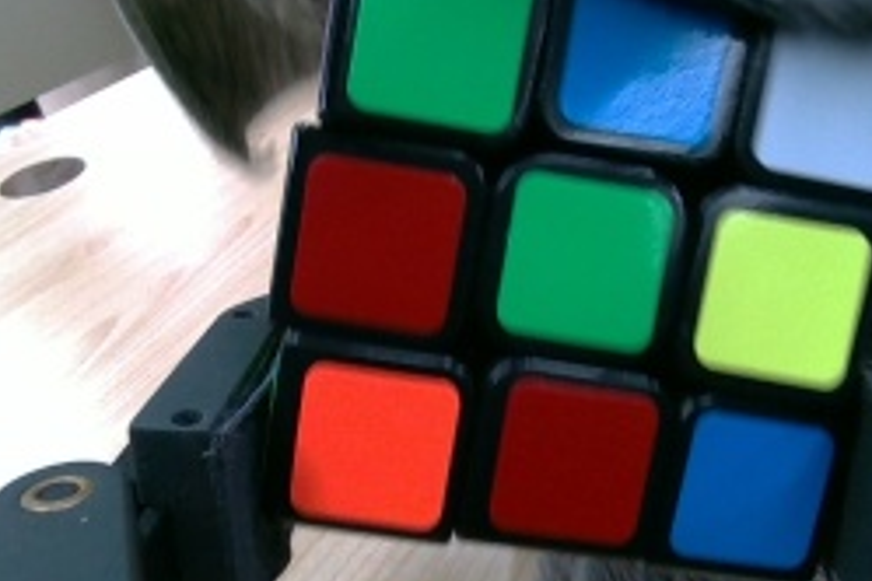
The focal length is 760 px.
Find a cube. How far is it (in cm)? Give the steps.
Position in the image: (579, 257)
Edges: (572, 343), (599, 181)
Size in the image = √((599 − 572)² + (343 − 181)²) = 164 px
True size ≈ 1.7 cm
Distance from the camera = focal length × true size ÷ size in the image = 760 × 1.7 ÷ 164 = 7.9 cm
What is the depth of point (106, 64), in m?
1.738
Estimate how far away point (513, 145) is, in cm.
7.6
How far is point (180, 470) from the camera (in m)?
0.072
